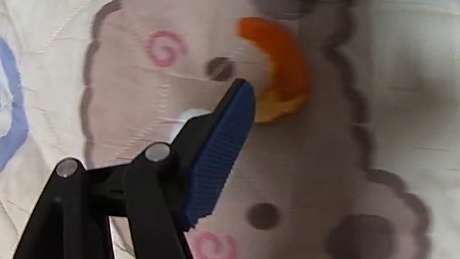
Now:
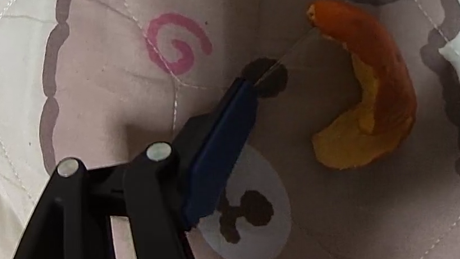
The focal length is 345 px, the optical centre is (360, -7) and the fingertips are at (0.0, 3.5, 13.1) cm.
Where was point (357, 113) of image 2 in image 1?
[272, 88]
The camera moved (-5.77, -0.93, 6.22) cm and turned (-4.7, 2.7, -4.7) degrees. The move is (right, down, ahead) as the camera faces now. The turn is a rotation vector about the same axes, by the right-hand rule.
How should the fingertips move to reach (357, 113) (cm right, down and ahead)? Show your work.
Same point in image 1: (272, 88)
Lens distortion: too large to triangulate
Depth ~ 11.5 cm
Right of the camera ~ -0.1 cm
Down from the camera ~ 4.2 cm
Offset = (right, down, depth) - fingertips = (-0.1, 4.2, 11.5) - (0.0, 3.5, 13.1) = (-0.1, 0.7, -1.6) cm
Would the fingertips close on that exact spot? yes
